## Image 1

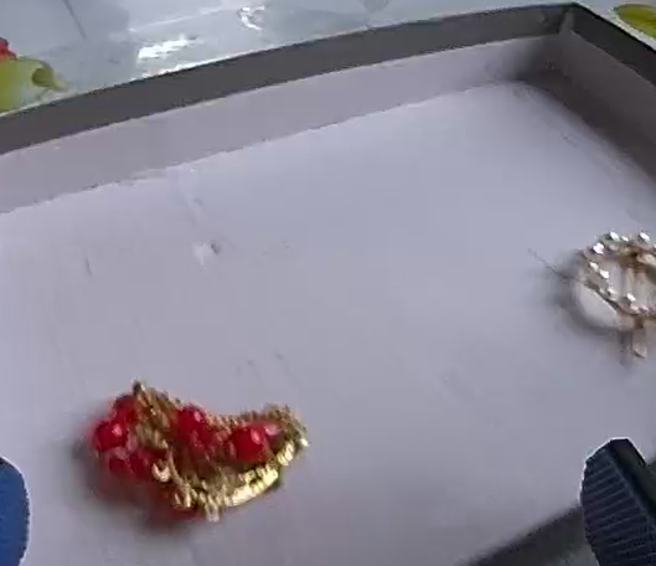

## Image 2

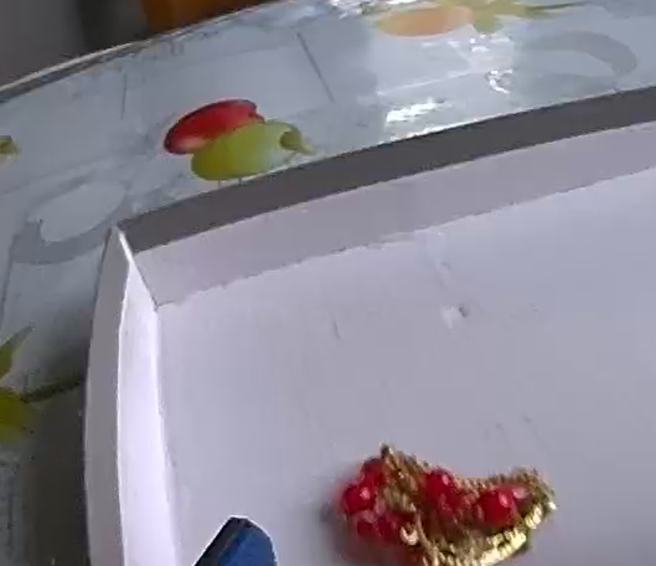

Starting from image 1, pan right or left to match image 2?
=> Left
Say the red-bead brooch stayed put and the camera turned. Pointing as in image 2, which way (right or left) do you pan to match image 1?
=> Right
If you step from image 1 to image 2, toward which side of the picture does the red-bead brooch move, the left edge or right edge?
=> Right edge
